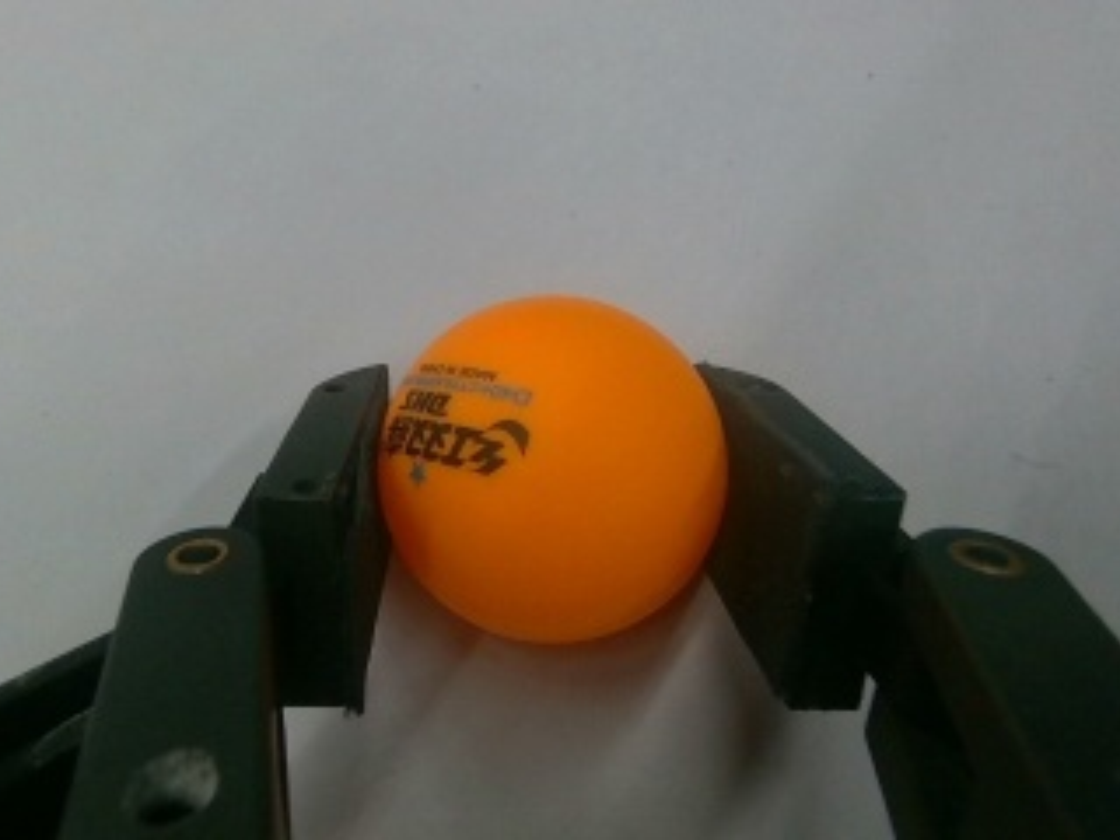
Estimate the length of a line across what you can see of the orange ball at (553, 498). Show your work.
Actual span: about 3.3 cm
Opposite edges: (553, 299), (553, 642)
Apparent span = 642 - 299 = 343 px
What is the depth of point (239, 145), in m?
0.146
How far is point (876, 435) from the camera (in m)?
0.114
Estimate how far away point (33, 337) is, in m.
0.125
